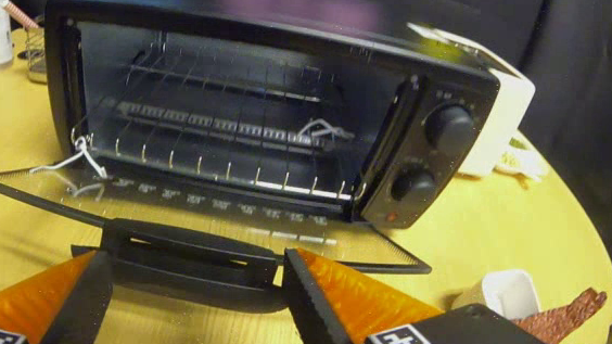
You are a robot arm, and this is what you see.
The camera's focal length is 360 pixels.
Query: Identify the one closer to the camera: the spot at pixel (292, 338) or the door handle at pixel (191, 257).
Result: door handle at pixel (191, 257)
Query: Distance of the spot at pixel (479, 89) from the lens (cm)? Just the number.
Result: 22.6
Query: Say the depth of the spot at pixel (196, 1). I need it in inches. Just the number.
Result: 7.7
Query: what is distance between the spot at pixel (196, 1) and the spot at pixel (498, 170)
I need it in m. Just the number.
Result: 0.481
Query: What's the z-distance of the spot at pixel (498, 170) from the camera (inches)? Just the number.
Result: 19.0
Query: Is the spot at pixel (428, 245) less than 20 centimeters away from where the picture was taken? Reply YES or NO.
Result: NO
